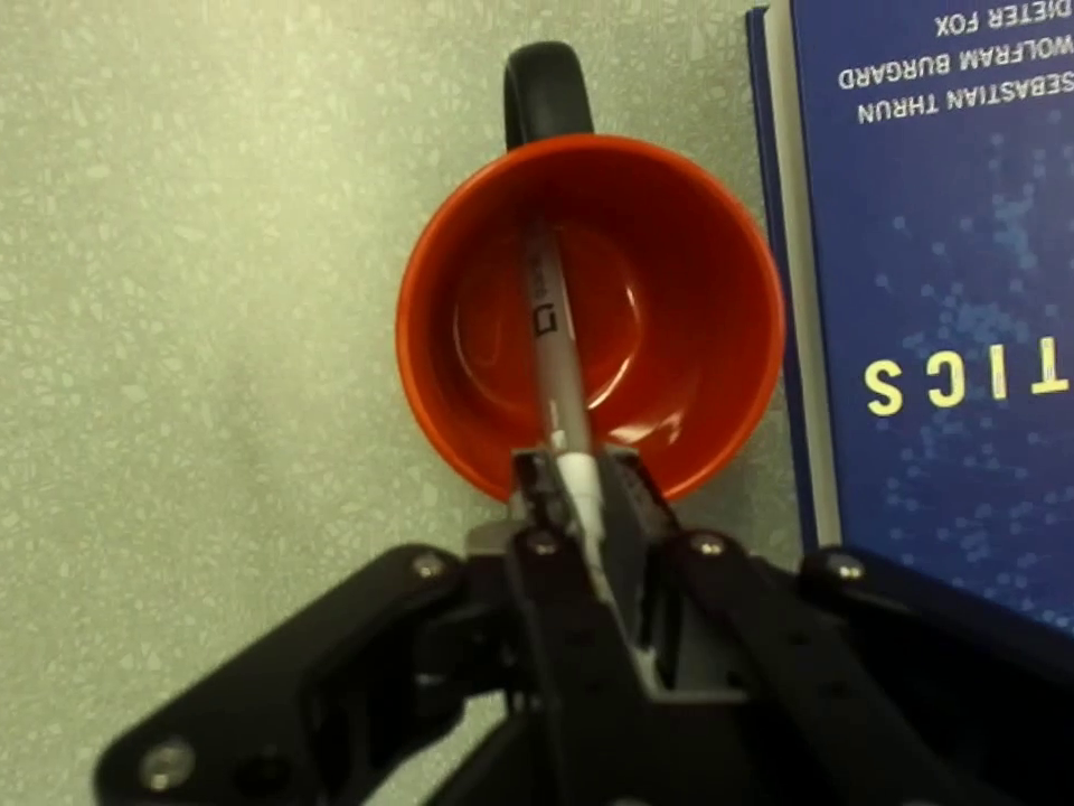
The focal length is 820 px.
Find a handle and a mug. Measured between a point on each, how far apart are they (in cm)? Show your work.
Handle: at (548, 95), depth ≈ 20.0 cm
Mug: at (710, 290), depth ≈ 20.5 cm
Gap in the image plane ≈ 6.2 cm
Depth gap = 20.5 - 20.0 = 0.5 cm
Distance = sqrt(gap in the image plane^2 + depth gap^2) = sqrt(6.2^2 + 0.5^2) = 6.2 cm
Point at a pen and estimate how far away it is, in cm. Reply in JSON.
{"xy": [559, 368], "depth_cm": 18.9}
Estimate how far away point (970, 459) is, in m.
0.237
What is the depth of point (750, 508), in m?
0.278
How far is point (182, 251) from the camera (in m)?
0.274
